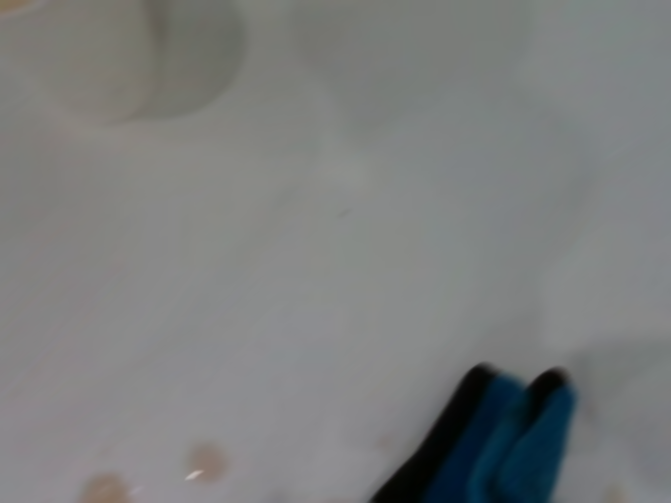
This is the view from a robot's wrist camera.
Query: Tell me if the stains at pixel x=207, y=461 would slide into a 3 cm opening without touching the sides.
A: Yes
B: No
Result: A
